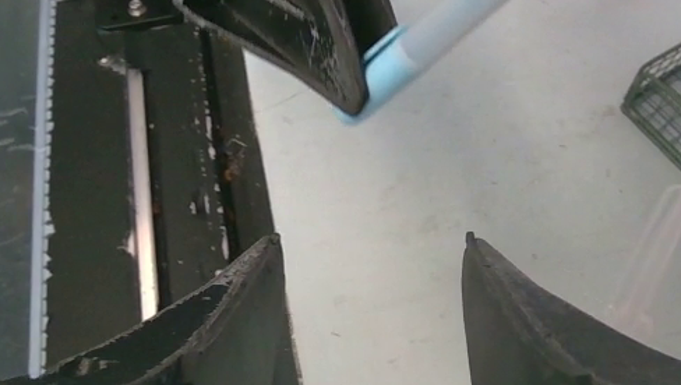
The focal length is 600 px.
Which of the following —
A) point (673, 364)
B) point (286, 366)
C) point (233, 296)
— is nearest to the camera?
point (673, 364)

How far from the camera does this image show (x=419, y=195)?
42.9 centimetres

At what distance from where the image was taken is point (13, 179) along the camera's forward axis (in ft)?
1.467

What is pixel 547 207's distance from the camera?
419mm

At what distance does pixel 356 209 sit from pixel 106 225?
173 millimetres

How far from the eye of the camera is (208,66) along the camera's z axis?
0.495 meters

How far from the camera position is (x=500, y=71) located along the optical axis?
1.564 feet

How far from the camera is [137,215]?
0.429 meters

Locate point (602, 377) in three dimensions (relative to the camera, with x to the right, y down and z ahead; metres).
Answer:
(0.030, 0.021, 0.068)

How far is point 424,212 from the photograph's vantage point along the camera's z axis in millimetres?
422

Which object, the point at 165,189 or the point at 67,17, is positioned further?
the point at 67,17

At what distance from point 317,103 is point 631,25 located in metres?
0.275

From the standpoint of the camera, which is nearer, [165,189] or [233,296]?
[233,296]

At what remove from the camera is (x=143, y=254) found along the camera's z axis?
0.414m

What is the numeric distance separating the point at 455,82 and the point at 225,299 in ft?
1.311

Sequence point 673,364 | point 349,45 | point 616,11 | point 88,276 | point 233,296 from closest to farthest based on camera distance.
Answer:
point 673,364, point 233,296, point 349,45, point 88,276, point 616,11

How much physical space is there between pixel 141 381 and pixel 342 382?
0.319m

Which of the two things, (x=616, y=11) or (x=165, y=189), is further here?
(x=616, y=11)

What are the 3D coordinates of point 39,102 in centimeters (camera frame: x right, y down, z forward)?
(-23.2, -7.0, 47.9)

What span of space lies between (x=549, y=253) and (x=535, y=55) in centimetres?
17.4

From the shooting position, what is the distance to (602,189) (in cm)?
42.3

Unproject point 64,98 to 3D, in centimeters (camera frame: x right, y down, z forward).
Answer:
(-21.3, -7.3, 47.9)

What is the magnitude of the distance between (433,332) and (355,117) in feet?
0.653
